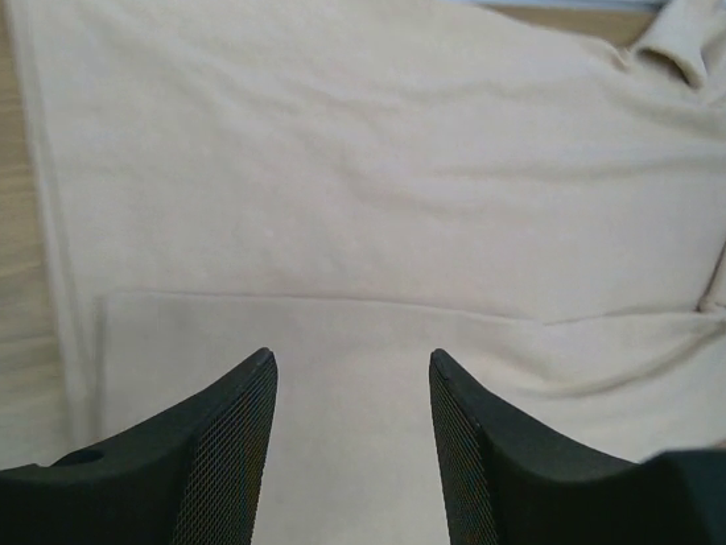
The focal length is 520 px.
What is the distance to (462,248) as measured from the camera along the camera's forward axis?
12.09 inches

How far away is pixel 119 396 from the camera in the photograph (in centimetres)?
21.3

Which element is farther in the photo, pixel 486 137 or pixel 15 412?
pixel 486 137

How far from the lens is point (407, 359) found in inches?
10.87

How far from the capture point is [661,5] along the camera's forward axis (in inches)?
18.09

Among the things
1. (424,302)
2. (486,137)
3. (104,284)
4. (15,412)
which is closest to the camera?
(15,412)

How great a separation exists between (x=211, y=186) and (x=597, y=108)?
296mm

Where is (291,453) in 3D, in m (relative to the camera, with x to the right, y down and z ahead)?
(-0.034, 0.085, 0.239)

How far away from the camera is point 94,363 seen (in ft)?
0.70

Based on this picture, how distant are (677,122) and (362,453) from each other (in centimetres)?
38.7

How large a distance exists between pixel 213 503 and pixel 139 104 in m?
0.21

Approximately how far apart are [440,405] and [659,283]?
33.5 cm

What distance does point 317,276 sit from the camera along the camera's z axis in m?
0.26

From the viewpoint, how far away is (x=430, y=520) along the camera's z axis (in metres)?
0.26

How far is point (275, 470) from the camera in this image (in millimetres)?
235

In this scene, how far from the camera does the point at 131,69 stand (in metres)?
0.24

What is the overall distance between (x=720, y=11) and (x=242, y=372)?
1.971ft

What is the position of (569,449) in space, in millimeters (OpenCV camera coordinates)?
(31, 27, 76)

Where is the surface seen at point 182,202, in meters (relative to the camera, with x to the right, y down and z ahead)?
(-0.083, -0.032, 0.241)

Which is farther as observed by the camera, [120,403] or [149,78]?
[149,78]

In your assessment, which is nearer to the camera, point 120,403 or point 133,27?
point 120,403

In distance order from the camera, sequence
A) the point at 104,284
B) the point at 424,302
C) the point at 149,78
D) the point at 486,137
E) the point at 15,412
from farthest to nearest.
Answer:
the point at 486,137 → the point at 424,302 → the point at 149,78 → the point at 104,284 → the point at 15,412

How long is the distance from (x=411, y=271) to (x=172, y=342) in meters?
0.13
